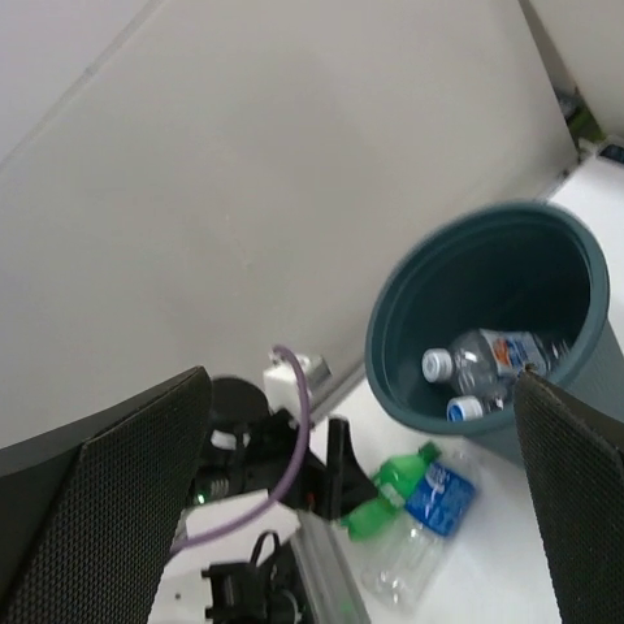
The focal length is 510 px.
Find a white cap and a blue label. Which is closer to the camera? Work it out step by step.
White cap: pixel (438, 367), depth ≈ 51.0 cm
Blue label: pixel (438, 503), depth ≈ 58.1 cm
Comparison: 51.0 < 58.1
Answer: white cap
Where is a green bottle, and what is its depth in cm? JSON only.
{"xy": [401, 473], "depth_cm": 63.8}
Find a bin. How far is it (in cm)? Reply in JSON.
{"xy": [516, 265], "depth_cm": 53.1}
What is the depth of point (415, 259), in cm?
52.8
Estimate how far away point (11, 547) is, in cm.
7.1
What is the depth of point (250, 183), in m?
0.666
